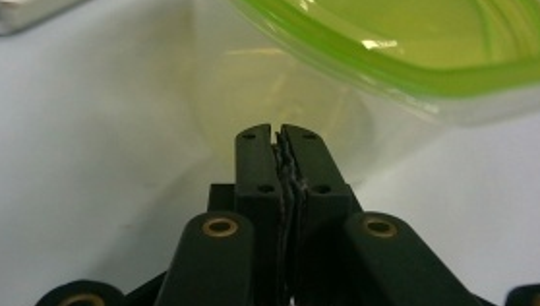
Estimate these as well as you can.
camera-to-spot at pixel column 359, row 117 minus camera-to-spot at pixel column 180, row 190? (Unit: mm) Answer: 24 mm farther.
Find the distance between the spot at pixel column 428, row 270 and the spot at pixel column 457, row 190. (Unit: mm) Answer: Just about 110 mm.
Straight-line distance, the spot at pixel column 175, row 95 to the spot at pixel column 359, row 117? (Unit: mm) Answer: About 66 mm, straight-line.
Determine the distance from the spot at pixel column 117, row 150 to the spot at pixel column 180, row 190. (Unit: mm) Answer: Looks like 24 mm.
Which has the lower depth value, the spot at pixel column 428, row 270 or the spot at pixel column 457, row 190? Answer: The closer one is the spot at pixel column 428, row 270.
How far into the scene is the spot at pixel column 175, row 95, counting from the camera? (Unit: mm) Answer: Its depth is about 147 mm.
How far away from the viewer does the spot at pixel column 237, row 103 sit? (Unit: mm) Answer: 142 mm from the camera.
